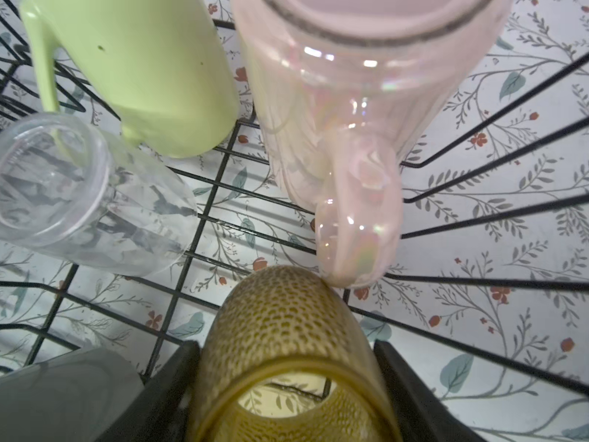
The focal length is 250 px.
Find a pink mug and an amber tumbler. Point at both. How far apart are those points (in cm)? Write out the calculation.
Pink mug: at (325, 97), depth ~ 7.1 cm
Amber tumbler: at (286, 329), depth ~ 7.0 cm
Difference across the image ~ 6.3 cm
Depth difference = 7.1 - 7.0 = 0.1 cm
Total distance = sqrt(difference across the image**2 + depth difference**2) = sqrt(6.3**2 + 0.1**2) = 6.3 cm
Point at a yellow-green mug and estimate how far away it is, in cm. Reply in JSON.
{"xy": [146, 49], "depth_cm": 11.8}
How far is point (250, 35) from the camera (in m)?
0.069
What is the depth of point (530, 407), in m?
0.159
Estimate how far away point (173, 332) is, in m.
0.184
